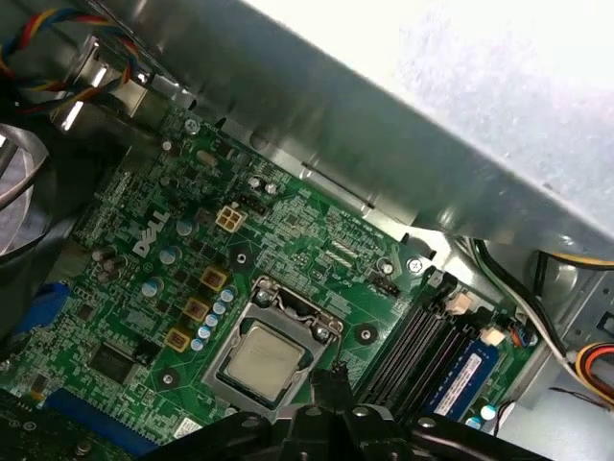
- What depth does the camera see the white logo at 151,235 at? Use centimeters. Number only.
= 19.5
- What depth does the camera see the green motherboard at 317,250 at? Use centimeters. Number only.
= 19.6
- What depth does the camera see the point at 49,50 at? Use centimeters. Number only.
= 13.1
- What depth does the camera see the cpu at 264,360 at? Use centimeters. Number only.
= 19.3
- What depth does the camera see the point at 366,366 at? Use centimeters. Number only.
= 19.9
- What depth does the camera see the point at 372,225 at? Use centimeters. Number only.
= 19.5
